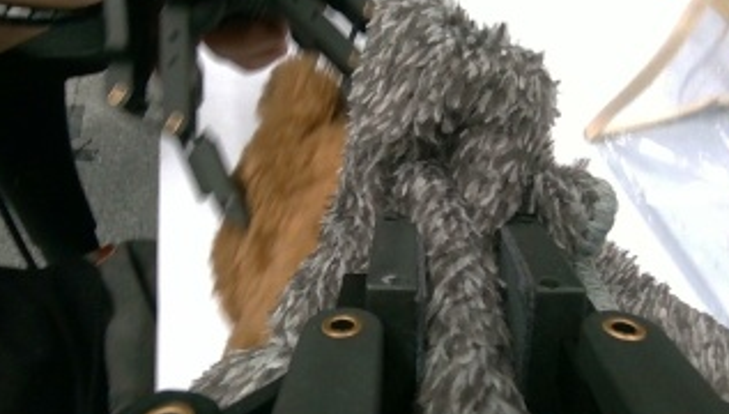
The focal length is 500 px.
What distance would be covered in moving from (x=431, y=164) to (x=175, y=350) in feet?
0.762

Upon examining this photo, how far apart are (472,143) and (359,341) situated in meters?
0.045

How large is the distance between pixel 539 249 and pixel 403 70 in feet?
0.134

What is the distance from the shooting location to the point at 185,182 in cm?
35.6

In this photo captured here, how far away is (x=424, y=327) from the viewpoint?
3.07 inches

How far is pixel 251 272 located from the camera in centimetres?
19.2

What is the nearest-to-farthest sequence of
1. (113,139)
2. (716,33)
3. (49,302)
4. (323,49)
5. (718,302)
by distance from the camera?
(323,49), (718,302), (49,302), (716,33), (113,139)

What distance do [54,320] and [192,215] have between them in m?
0.131

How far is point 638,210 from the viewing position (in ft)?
1.028

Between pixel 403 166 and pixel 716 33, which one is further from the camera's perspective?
pixel 716 33

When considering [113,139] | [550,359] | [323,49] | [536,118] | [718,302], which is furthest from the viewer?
[113,139]

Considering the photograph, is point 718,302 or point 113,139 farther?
point 113,139

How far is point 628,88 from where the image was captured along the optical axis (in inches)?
12.00

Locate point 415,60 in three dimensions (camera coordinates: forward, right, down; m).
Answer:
(0.092, 0.010, -0.027)

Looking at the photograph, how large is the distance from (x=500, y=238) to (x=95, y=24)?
43.3cm

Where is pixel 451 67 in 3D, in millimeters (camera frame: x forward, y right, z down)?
(89, 16, -25)

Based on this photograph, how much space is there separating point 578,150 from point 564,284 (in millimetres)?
310

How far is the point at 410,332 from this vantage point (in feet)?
0.238

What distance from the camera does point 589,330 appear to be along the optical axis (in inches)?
2.57

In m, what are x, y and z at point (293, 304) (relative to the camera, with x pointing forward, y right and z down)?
(0.092, -0.013, 0.018)

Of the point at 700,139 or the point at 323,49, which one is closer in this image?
the point at 323,49

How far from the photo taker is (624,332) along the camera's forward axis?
0.066 meters

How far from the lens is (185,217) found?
1.103ft
